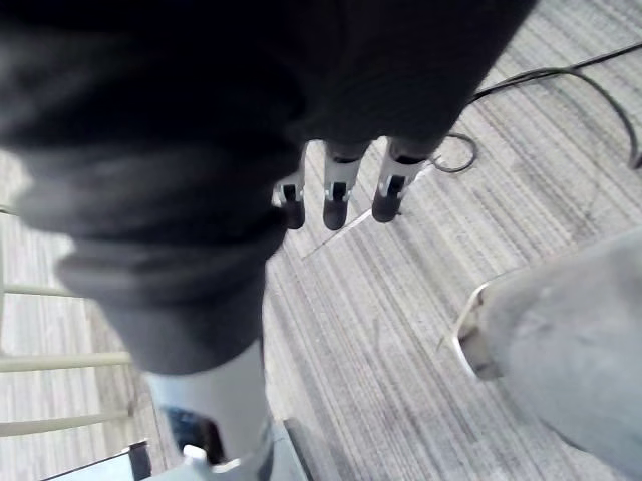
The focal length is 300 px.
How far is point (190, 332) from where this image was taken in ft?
0.188

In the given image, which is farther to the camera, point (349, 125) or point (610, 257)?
point (610, 257)

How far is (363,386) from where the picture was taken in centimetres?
51.0

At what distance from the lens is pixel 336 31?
0.046 meters

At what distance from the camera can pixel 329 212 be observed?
7.42 inches

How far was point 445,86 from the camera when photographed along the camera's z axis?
0.215 ft

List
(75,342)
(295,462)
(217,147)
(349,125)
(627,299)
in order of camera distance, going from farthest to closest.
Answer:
(75,342) > (295,462) > (627,299) > (349,125) > (217,147)

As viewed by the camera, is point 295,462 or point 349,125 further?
point 295,462

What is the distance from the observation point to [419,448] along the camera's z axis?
1.484ft

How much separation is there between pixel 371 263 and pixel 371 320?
9.8 centimetres

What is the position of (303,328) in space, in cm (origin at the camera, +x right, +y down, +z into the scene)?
(-2.0, 14.4, 59.1)

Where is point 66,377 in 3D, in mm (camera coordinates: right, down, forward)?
(-912, 452, 1112)

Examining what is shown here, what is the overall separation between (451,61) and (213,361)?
78mm

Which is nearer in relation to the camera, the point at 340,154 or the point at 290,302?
the point at 340,154

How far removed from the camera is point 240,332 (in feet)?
0.215

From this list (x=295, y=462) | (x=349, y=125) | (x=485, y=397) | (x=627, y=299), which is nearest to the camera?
(x=349, y=125)

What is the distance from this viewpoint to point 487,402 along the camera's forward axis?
415 mm

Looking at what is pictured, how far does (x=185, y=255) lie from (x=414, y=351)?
48.4 cm

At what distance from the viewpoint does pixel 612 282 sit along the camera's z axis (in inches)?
4.80

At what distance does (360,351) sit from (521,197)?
1.110ft

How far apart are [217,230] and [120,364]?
3.589ft

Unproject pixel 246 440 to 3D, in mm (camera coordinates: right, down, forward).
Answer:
(-19, 52, 86)

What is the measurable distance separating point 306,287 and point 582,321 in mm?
493
